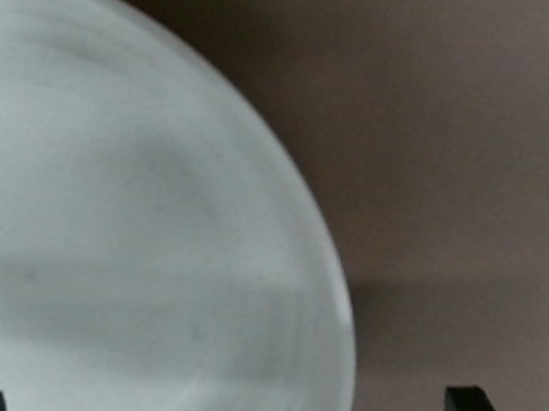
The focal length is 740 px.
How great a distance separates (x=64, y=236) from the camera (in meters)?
0.213

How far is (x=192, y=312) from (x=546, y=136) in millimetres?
106

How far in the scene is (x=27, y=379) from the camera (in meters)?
0.240

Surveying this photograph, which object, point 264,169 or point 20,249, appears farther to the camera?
point 20,249

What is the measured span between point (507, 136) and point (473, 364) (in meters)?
0.066

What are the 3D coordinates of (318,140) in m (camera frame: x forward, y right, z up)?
(0.187, 0.011, 0.017)

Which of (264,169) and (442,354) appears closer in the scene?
(264,169)

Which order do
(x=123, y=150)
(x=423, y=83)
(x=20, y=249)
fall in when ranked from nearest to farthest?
(x=423, y=83) < (x=123, y=150) < (x=20, y=249)

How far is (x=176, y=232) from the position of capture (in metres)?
0.203

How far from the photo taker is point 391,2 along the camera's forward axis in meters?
0.168

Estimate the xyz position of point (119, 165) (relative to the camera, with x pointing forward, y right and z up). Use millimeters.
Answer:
(198, -41, 11)

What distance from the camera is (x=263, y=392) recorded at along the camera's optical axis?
0.216 metres

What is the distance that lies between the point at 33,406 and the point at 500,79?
0.176 meters

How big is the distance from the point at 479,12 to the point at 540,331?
8.6cm

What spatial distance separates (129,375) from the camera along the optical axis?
0.229 meters

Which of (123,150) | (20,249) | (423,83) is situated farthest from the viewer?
(20,249)

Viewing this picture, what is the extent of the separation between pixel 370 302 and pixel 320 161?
4.3cm

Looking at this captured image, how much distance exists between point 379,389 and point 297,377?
2.6cm

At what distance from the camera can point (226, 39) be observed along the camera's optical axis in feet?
0.593

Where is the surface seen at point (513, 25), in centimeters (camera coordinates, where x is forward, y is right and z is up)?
(16.5, 5.4, 4.1)

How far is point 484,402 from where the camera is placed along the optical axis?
0.144m

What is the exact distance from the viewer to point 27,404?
0.244m
